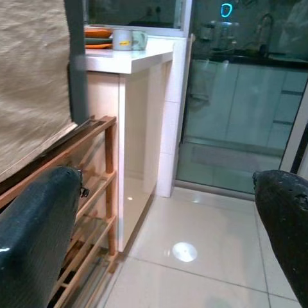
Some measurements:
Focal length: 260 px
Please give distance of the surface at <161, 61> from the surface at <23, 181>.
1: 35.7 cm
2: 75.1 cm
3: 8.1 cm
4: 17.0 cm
2
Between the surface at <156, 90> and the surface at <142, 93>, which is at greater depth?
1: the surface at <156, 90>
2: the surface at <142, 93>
1
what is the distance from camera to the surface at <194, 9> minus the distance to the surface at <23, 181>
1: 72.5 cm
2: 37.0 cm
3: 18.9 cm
1
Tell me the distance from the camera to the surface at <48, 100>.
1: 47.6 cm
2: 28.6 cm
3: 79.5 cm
1
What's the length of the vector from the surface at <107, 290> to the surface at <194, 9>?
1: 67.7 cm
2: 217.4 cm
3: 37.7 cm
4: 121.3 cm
4
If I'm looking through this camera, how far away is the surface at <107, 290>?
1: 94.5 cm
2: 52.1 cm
1
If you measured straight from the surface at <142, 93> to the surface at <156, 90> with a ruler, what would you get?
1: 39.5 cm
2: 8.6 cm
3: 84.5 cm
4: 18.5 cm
4
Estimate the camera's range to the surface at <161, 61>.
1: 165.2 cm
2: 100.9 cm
2
